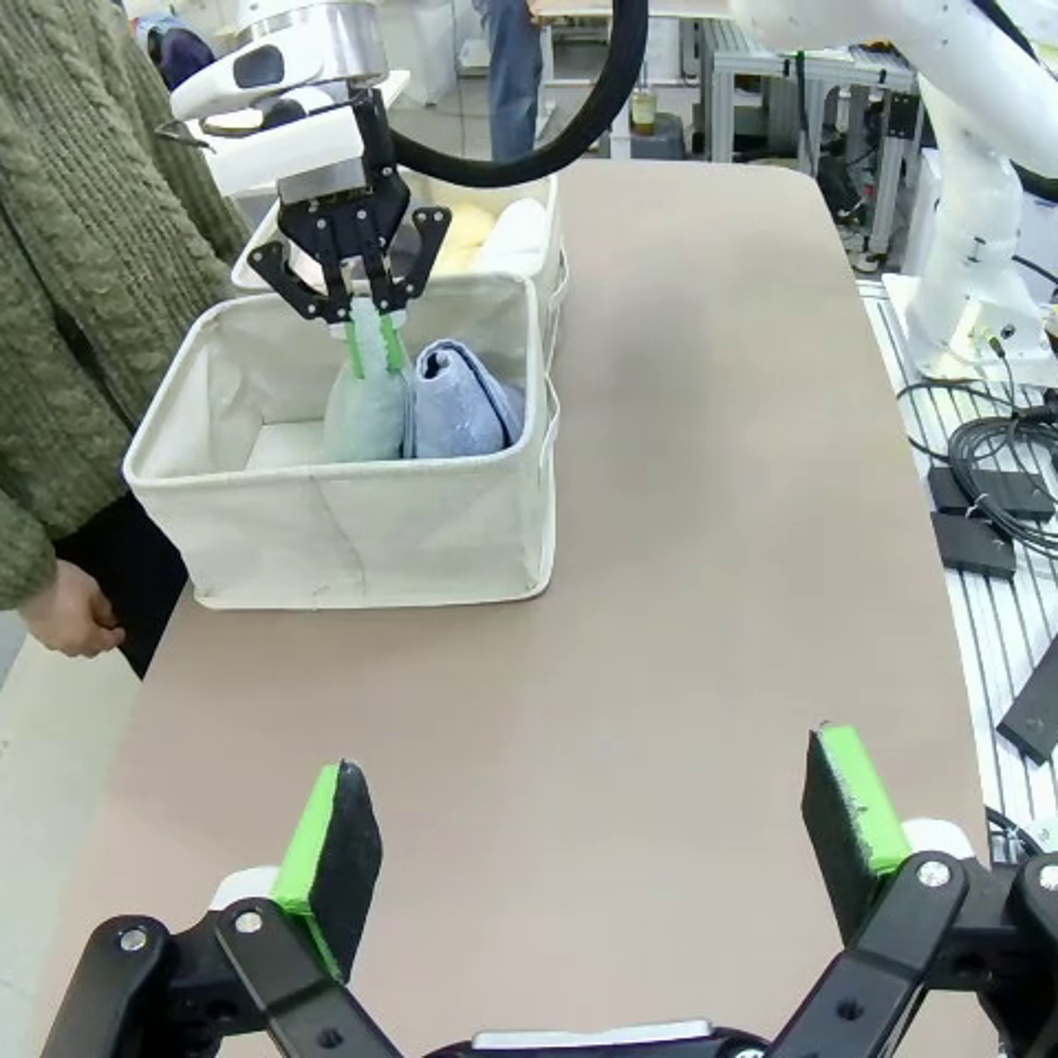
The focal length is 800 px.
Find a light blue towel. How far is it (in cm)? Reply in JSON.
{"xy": [470, 413], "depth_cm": 49.0}
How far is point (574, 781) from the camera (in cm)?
48.7
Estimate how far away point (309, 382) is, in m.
0.704
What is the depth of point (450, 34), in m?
3.413
